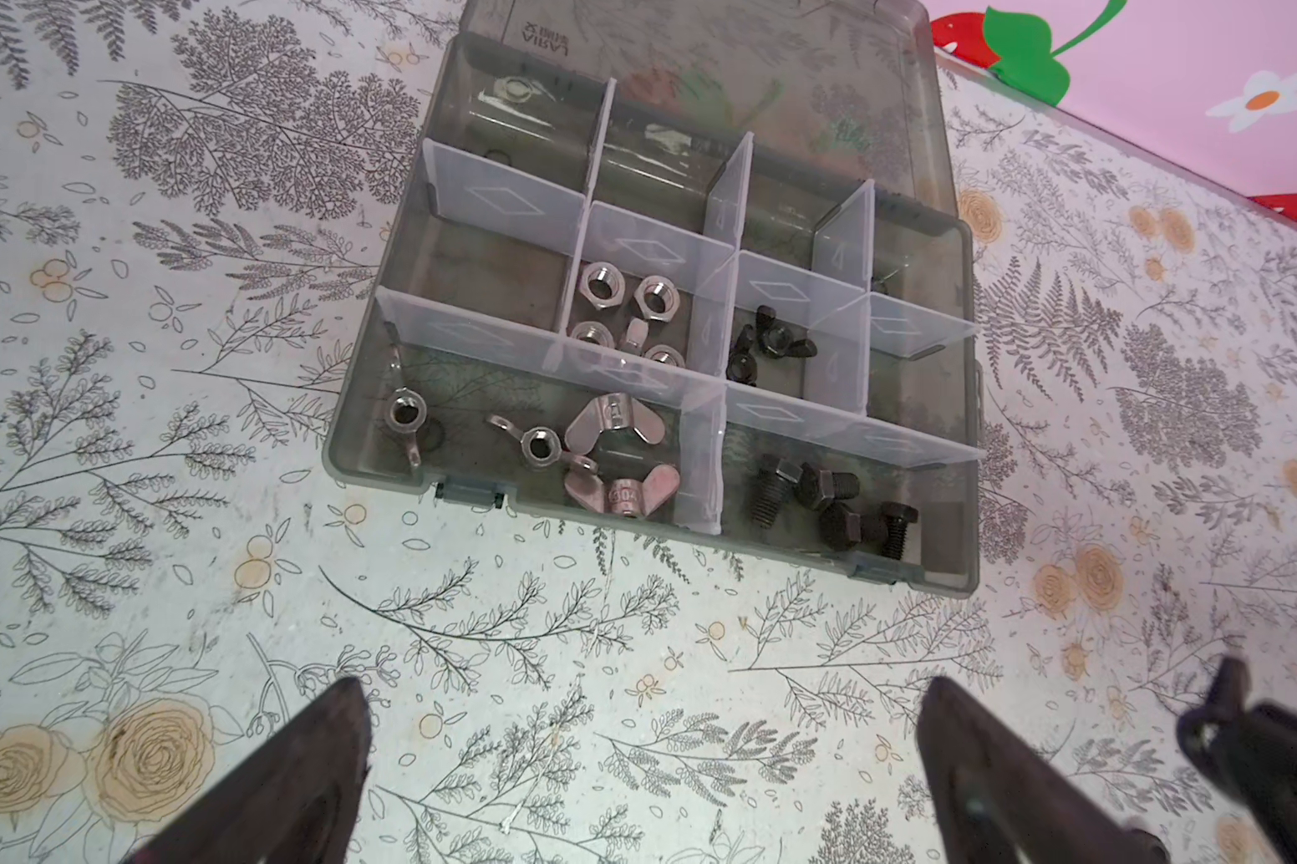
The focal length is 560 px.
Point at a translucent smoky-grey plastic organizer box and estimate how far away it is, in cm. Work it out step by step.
Location: (711, 134)
Edges: (414, 158), (970, 263)
Apparent size = sqrt((970 - 414)^2 + (263 - 158)^2) = 566 px
True size ≈ 30.2 cm
Depth = focal length * true size / apparent size = 560 * 30.2 / 566 = 29.9 cm
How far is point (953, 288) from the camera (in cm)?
32.7
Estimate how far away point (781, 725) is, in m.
0.280
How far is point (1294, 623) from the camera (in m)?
0.401
